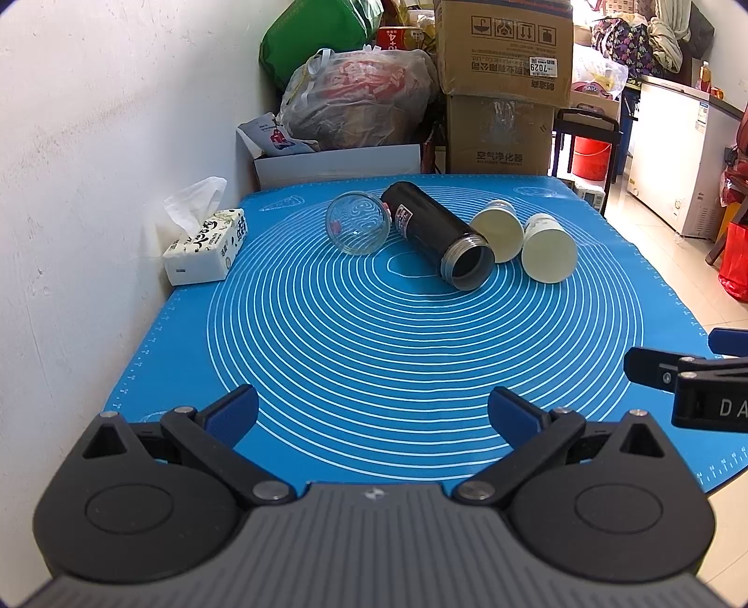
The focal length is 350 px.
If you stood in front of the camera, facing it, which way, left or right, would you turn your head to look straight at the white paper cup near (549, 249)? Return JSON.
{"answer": "left"}
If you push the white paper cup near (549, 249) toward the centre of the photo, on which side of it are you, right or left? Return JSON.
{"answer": "right"}
